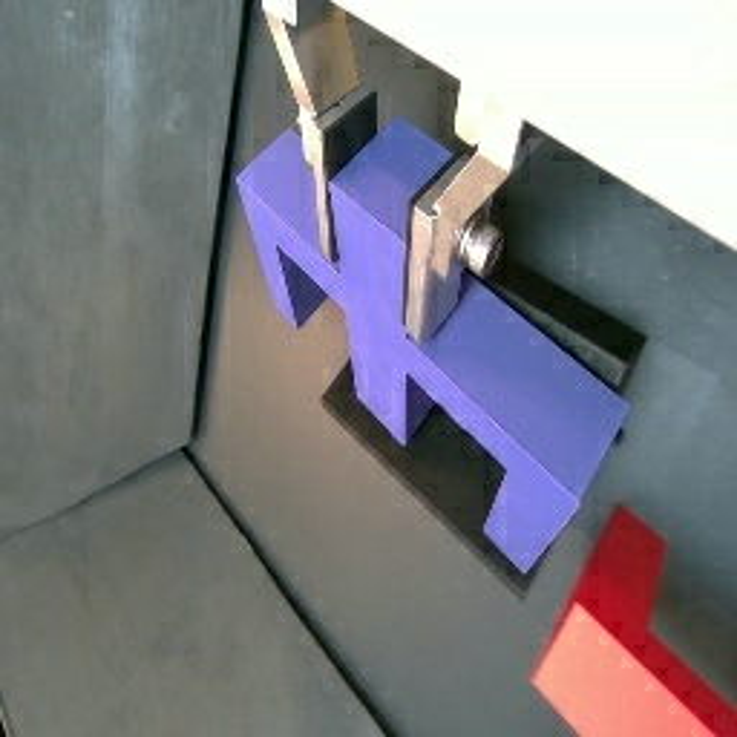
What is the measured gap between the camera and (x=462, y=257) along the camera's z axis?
11.4 centimetres

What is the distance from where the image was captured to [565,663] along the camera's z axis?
0.142 m

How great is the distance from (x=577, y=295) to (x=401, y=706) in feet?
0.715

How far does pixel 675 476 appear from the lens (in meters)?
0.175

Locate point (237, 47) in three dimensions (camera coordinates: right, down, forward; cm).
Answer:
(-7.9, -15.5, 28.7)

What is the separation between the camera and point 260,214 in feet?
0.624

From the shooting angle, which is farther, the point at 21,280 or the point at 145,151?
the point at 21,280

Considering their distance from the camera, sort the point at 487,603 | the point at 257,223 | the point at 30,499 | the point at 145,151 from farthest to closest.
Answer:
the point at 30,499
the point at 145,151
the point at 487,603
the point at 257,223

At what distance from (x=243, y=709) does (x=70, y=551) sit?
0.204 m

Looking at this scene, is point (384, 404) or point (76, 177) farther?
point (76, 177)

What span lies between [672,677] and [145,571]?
36.7 cm

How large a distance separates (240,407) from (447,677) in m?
0.205

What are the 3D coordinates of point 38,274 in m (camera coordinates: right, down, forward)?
(-0.240, -0.052, 0.332)

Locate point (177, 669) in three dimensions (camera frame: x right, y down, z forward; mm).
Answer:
(-137, 169, 333)

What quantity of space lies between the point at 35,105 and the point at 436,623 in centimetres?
35.4

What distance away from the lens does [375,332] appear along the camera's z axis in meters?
0.167

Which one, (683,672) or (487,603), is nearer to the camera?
(683,672)

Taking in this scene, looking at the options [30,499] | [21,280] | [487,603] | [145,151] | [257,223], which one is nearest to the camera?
[257,223]

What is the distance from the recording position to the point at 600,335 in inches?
5.96

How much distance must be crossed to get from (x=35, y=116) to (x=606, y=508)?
37.8 cm

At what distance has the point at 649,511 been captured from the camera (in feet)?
0.598

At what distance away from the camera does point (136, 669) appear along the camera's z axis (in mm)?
339

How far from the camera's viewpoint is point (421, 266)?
11.9cm
